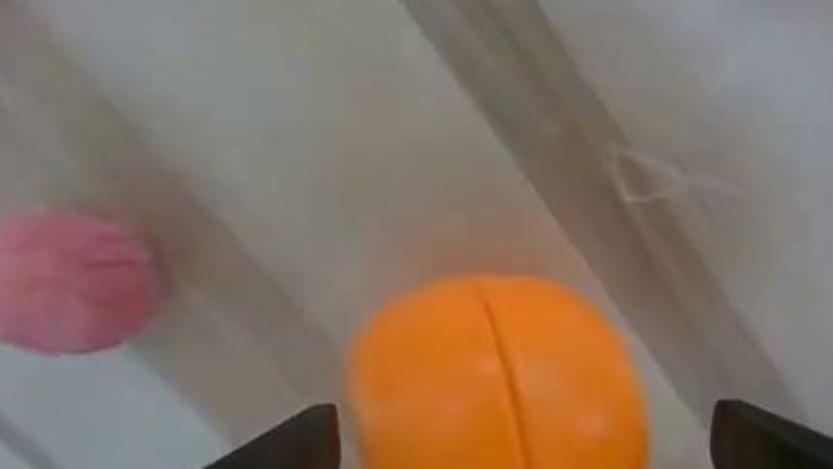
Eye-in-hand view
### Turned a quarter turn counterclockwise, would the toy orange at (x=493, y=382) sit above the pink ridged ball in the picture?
yes

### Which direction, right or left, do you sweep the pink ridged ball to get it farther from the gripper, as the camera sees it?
left

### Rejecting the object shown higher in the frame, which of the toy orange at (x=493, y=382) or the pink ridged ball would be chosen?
the toy orange

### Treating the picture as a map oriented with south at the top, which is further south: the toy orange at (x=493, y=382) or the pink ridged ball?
the pink ridged ball

